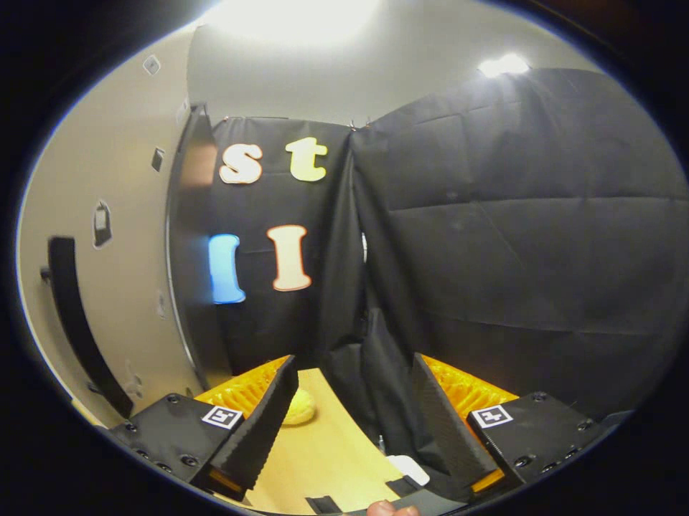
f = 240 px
Prompt: The spot at (326, 310) nearer to the lens than the black cloth wall near (527, 251)? Answer yes or no.
Response: No.

Prompt: Which has the lower depth value, the spot at (408, 326) or the spot at (339, 333)? Reply in plain English.
Response: In the depth comparison of the spot at (408, 326) and the spot at (339, 333), the closer one is the spot at (408, 326).

Prompt: Say the depth of the spot at (222, 304). [millimetres] A rough figure will do. Reply in plain English.
Response: The distance between the camera and the spot at (222, 304) comes out to 789 mm.

